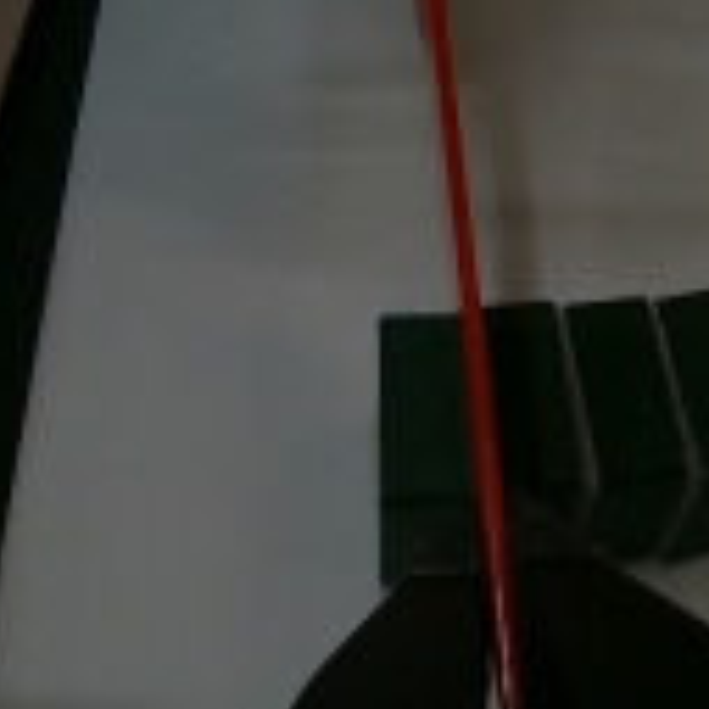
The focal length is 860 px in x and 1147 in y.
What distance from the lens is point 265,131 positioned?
9.57 inches

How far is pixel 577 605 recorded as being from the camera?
0.323 ft

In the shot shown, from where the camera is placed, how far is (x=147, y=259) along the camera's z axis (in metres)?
0.227

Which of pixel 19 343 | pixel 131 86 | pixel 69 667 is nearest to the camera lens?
pixel 69 667

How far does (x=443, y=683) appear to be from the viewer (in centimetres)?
8.6

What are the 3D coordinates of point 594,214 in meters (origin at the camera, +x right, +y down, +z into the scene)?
(0.065, -0.028, 0.229)

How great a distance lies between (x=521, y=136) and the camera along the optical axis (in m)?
0.241

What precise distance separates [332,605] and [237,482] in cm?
3.2

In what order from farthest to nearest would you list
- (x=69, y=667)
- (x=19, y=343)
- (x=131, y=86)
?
(x=131, y=86), (x=19, y=343), (x=69, y=667)

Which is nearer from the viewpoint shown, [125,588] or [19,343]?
[125,588]

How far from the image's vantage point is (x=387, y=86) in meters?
0.249

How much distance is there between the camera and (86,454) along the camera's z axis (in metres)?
0.205

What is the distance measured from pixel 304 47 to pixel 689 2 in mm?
119

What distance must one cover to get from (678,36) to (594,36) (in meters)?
0.026

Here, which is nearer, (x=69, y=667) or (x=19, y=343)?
(x=69, y=667)

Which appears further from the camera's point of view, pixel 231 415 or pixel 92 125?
pixel 92 125

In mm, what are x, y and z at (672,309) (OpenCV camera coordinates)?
(66, -7, 173)

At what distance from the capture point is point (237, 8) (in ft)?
0.863

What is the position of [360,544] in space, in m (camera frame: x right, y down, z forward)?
(0.002, 0.032, 0.193)

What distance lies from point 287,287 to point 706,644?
0.490 ft

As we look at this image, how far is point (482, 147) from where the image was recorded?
239 mm

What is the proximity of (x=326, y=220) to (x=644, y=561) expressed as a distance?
4.10 inches

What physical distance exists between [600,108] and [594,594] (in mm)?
168
